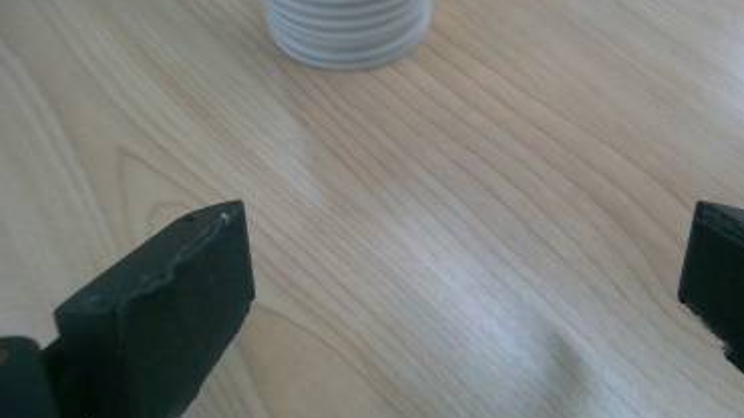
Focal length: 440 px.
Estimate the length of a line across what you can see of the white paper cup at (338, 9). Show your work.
Real size: about 6.7 cm
Endpoints: (266, 9), (431, 9)
Size in pixels = 431 - 266 = 165 px
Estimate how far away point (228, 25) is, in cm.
19.4
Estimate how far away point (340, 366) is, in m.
0.12
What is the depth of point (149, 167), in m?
0.15
